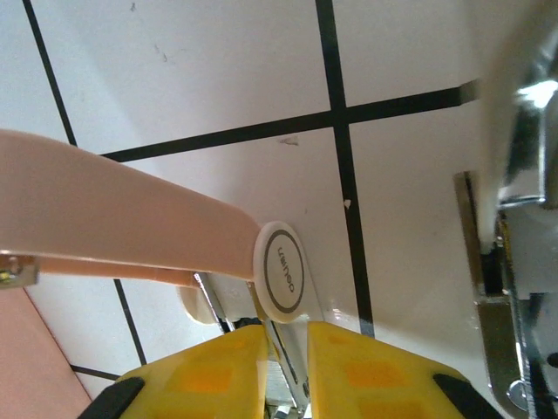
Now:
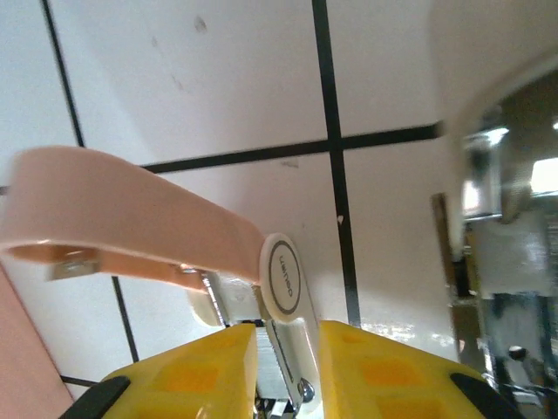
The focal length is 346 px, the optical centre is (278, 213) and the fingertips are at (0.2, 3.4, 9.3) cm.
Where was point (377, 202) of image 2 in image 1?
[390, 183]
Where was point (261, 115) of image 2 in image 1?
[255, 87]
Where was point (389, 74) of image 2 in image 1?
[401, 29]
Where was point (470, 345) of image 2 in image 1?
[500, 348]
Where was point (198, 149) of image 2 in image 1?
[187, 129]
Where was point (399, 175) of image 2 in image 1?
[415, 151]
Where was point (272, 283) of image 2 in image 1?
[268, 278]
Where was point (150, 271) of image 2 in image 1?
[130, 271]
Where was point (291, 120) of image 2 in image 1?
[288, 90]
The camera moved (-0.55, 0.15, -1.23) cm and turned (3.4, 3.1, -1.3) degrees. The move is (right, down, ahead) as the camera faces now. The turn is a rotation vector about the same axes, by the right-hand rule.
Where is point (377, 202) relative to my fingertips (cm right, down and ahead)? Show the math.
In image 1: (390, 183)
Lens distortion: small
Without the rotation = (390, 183) rotated by (-3.4, -3.1, 1.3) degrees = (370, 206)
Parallax in x = 370 - 377 = -7 px, too small to triangulate
Depth by eye: about 9.9 cm
Right of the camera = (x - centre x) * depth / focal length = (377 - 278) * 9.9 / 346 = 2.8 cm
Down from the camera = (y - centre y) * depth / focal length = (202 - 213) * 9.9 / 346 = -0.3 cm
Offset = (right, down, depth) - fingertips = (2.8, -0.3, 9.9) - (0.2, 3.4, 9.3) = (2.6, -3.7, 0.6) cm
Between the fingers? no
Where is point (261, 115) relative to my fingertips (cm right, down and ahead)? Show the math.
In image 1: (255, 87)
Lens distortion: small
Without the rotation = (255, 87) rotated by (-3.4, -3.1, 1.3) degrees = (239, 109)
Parallax in x = 239 - 261 = -22 px
Pixels from centre = 239 - 278 = -39 px
Depth = (focal length * move right - pixels from centre * move ahead) / parallax = (346 * (-0.55) - (-39) * (-1.23)) / (-22) = (-190.3 - 47.97) / (-22) = -238.27 / (-22) = 10.8 cm
Right of the camera = (x - centre x) * depth / focal length = (261 - 278) * 10.8 / 346 = -0.5 cm
Down from the camera = (y - centre y) * depth / focal length = (115 - 213) * 10.8 / 346 = -3.1 cm
Offset = (right, down, depth) - fingertips = (-0.5, -3.1, 10.8) - (0.2, 3.4, 9.3) = (-0.7, -6.5, 1.5) cm
Between the fingers? no
